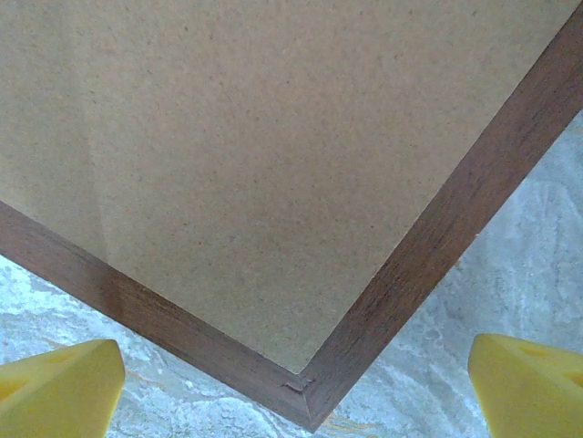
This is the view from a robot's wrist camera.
how far apart pixel (270, 84) and pixel (359, 294)
(in mm) A rough figure will do. Digits only. 64
Find the depth of pixel (529, 108). (in mm) A rough figure will do. Digits only. 90
how far pixel (260, 169) from pixel (233, 268)
(in mm) A rough figure will do. Digits only. 31
Could you work out the distance between pixel (529, 108) and pixel (464, 42)? (in mm) A rough figure will do. Digits only. 24
I want to know how far pixel (61, 16) is from the camera. (in mm) A rough figure will do. Digits only. 91
Camera-to-pixel (260, 169) range? (in mm) A rough figure will do. Digits only. 98
